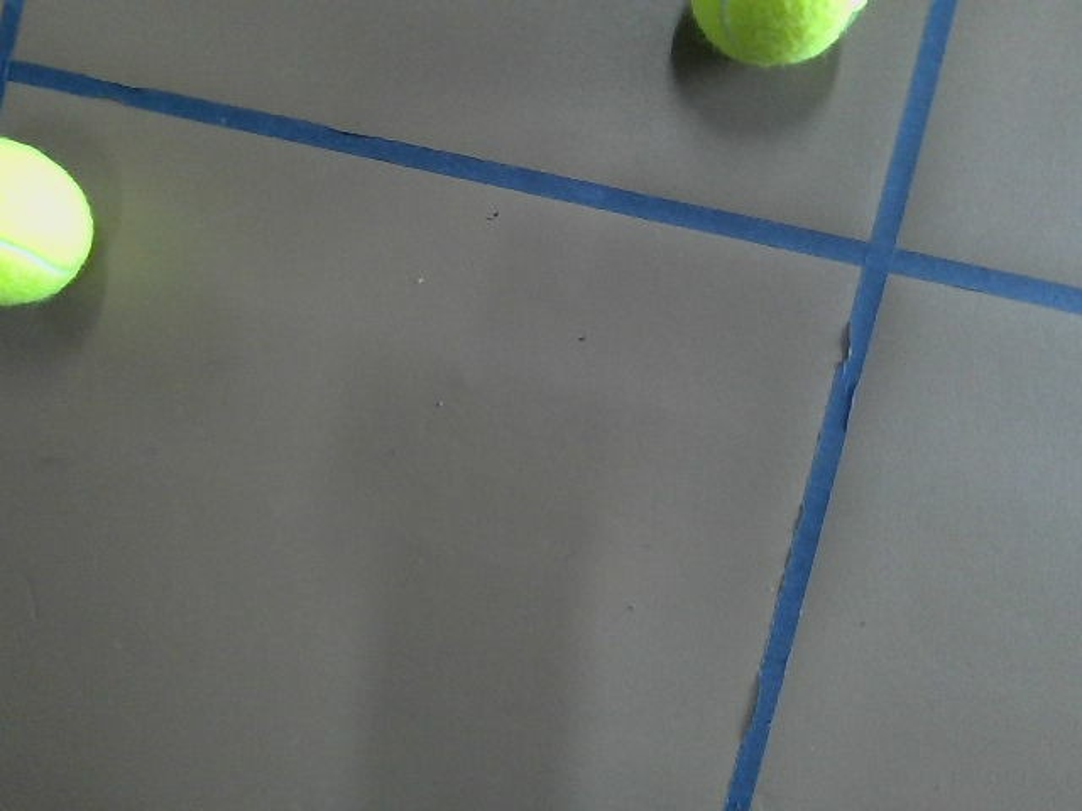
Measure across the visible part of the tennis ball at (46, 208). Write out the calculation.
Real size ≈ 5.6 cm
Opposite edges: (46, 157), (46, 296)
Apparent size = 296 - 157 = 139 px
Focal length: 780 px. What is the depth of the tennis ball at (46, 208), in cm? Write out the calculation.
Depth = focal length × real size / apparent size = 780 × 5.6 / 139 = 31.4 cm
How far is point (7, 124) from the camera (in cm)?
36.0
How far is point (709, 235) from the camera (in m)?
0.33
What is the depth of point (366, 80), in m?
0.34
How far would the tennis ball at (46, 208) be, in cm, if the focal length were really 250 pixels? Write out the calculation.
Depth = focal length × real size / apparent size = 250 × 5.6 / 139 = 10.1 cm
